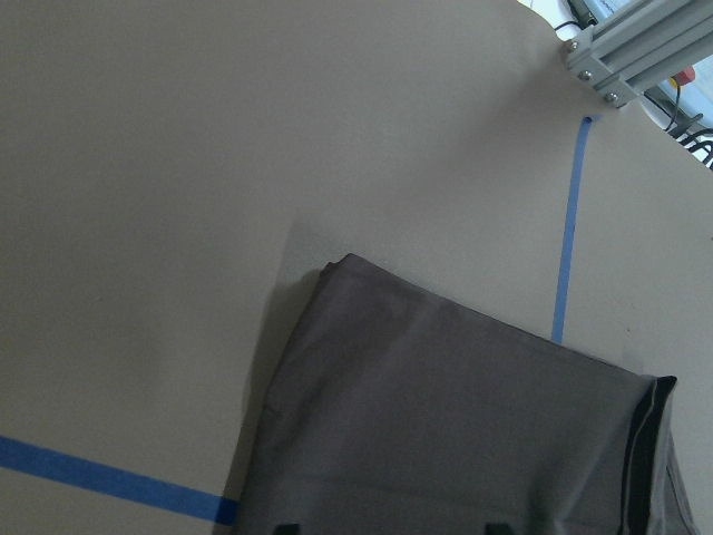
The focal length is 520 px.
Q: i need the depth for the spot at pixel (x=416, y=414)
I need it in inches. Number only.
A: 11.1
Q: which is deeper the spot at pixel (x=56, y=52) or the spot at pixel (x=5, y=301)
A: spot at pixel (x=56, y=52)
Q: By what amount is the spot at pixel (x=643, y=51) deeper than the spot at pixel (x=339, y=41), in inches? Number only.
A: 2.9
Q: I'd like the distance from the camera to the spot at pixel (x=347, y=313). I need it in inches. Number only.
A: 10.8
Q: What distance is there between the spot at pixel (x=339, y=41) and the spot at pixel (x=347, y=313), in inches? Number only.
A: 6.6
